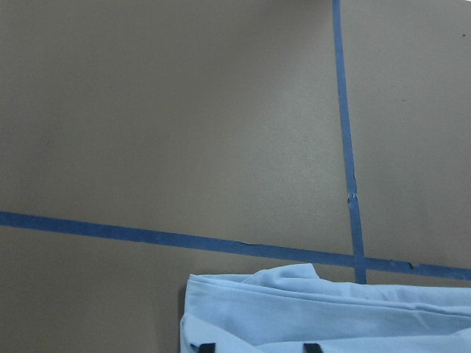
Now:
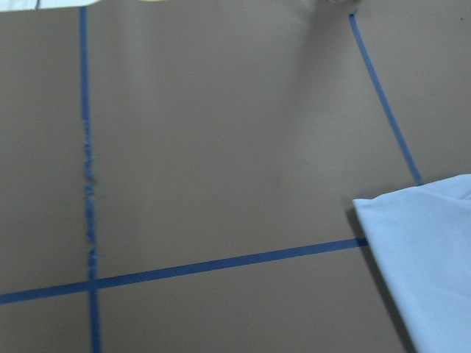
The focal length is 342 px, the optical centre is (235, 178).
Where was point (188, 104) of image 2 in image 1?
[93, 21]
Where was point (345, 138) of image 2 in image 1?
[278, 115]
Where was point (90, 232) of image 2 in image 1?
out of view
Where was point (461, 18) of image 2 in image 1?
[461, 34]
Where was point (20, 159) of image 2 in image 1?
out of view
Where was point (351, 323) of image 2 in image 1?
out of view
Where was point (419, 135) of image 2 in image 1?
[373, 139]
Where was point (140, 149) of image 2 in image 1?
[3, 51]
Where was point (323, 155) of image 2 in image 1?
[242, 126]
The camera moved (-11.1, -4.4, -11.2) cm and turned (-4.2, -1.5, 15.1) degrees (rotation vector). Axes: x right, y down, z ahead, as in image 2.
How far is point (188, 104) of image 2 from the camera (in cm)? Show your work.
In image 1: (93, 21)
Lens distortion: small
With the camera's turn undone = (93, 21) rotated by (4.2, 1.5, -15.1) degrees = (59, 35)
Disparity in x = 59 - 188 = -129 px
Pixels from centre = 59 - 235 = -176 px
Depth = (focal length * move right - pixels from centre * move ahead) / disparity = (342 * (-11.1) - (-176) * (-11.2)) / (-129) = (-3796.2 - 1971.2) / (-129) = -5767.4 / (-129) = 44.7 cm
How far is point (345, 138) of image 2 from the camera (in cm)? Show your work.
In image 1: (278, 115)
Lens distortion: small
With the camera's turn undone = (278, 115) rotated by (4.2, 1.5, -15.1) degrees = (266, 78)
Disparity in x = 266 - 345 = -79 px
Pixels from centre = 266 - 235 = 31 px
Depth = (focal length * move right - pixels from centre * move ahead) / disparity = (342 * (-11.1) - 31 * (-11.2)) / (-79) = (-3796.2 - (-347.2)) / (-79) = -3449 / (-79) = 43.7 cm
